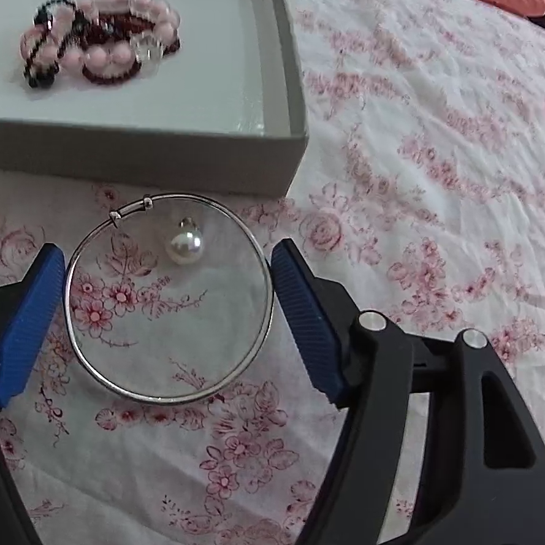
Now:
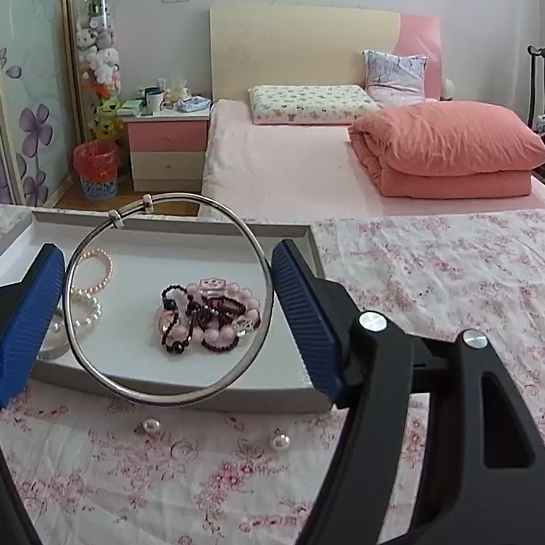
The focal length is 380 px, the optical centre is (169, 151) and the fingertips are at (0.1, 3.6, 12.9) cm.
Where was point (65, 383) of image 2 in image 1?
out of view
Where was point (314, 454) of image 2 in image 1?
[249, 282]
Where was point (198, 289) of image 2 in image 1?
[93, 3]
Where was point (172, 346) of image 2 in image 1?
[36, 75]
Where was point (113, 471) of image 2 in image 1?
out of view
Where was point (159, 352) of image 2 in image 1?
[20, 88]
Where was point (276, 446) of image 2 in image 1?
[177, 255]
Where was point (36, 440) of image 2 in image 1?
out of view
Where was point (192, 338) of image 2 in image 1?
[66, 62]
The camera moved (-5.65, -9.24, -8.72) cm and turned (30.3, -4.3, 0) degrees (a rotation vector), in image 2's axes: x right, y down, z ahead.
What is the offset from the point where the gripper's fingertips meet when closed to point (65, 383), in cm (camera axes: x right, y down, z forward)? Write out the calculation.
Match in image 1: out of view, so can't triangulate
Depth: about 23.2 cm
Right of the camera: about -7.6 cm
Down from the camera: about 17.0 cm
From the fingertips = (right, down, depth) - fingertips = (-7.6, 17.0, 23.2) - (0.1, 3.6, 12.9) = (-7.7, 13.4, 10.3) cm
Between the fingers? no
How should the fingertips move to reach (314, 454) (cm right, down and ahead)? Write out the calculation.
Match in image 1: (249, 282)
Lens distortion: too large to triangulate
Depth: about 16.8 cm
Right of the camera: about 9.2 cm
Down from the camera: about 19.2 cm
From the fingertips = (right, down, depth) - fingertips = (9.2, 19.2, 16.8) - (0.1, 3.6, 12.9) = (9.1, 15.6, 3.9) cm
Between the fingers? no
